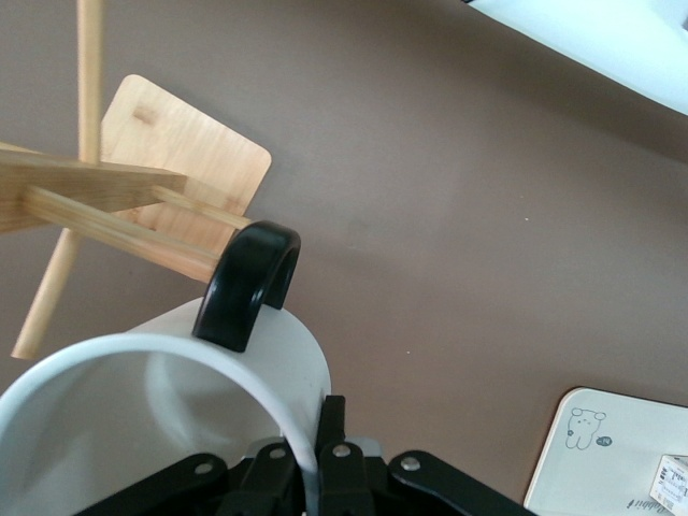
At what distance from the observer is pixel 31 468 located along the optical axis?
0.12m

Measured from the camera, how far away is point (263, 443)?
0.13 metres

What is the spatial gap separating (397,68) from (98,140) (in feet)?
1.12

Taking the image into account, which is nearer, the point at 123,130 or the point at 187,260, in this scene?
the point at 187,260

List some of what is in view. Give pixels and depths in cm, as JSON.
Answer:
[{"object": "handle", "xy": [248, 282], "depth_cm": 11.8}, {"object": "cup wall", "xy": [161, 398], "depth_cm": 17.5}]

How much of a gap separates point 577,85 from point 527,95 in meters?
0.07

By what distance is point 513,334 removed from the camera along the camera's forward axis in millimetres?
546

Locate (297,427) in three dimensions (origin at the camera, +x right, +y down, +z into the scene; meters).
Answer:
(-0.014, 0.046, 0.117)

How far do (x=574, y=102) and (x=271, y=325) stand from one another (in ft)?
1.69

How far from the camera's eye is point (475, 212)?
505 mm

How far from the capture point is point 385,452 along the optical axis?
0.54 m

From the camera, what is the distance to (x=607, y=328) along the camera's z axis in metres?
0.57

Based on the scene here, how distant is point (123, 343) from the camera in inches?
4.26

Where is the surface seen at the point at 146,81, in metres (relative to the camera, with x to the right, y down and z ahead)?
(-0.197, -0.178, 0.405)

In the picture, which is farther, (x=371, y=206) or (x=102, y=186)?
(x=371, y=206)

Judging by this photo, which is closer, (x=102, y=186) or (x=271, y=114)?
(x=102, y=186)

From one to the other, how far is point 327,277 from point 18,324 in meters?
0.33

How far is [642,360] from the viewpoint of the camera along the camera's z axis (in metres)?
0.59
